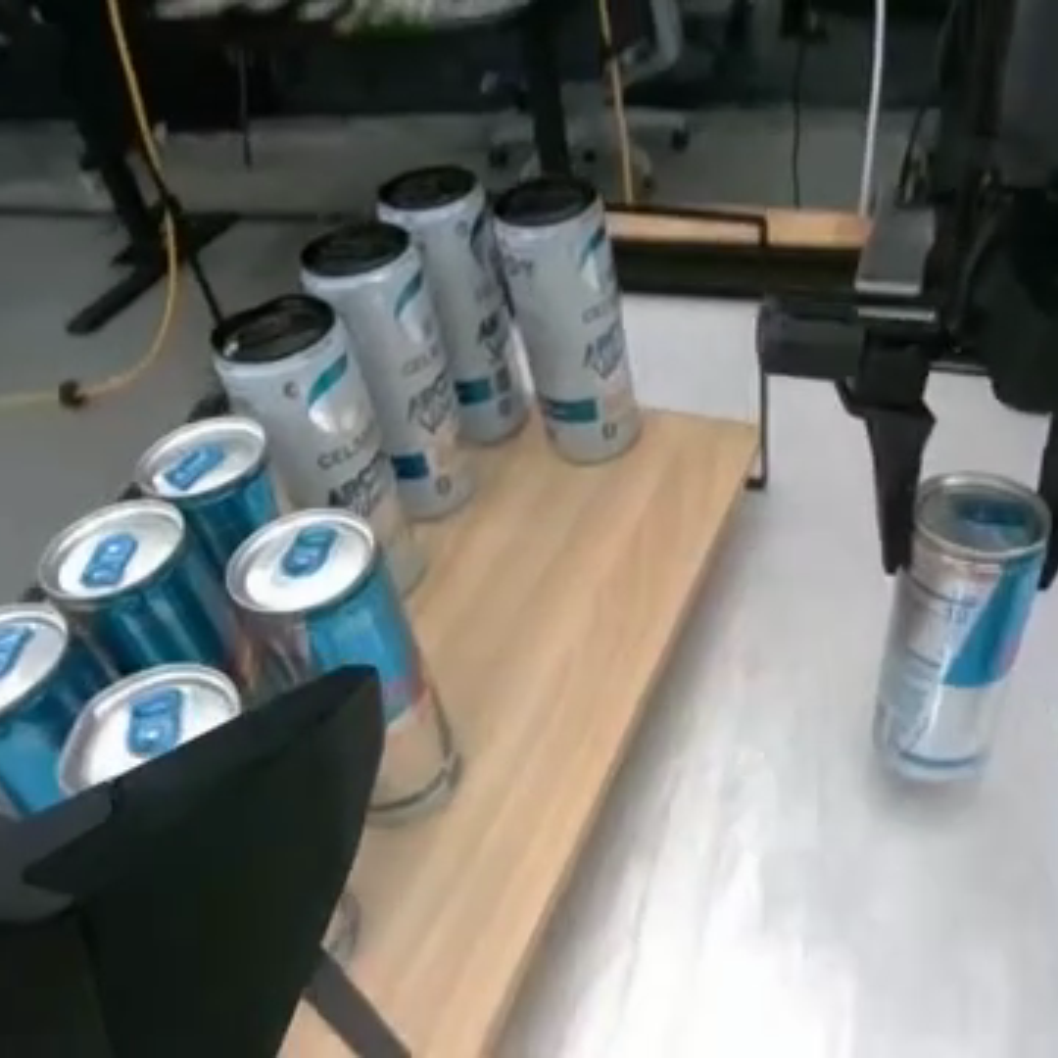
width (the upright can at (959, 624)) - 4.9 cm
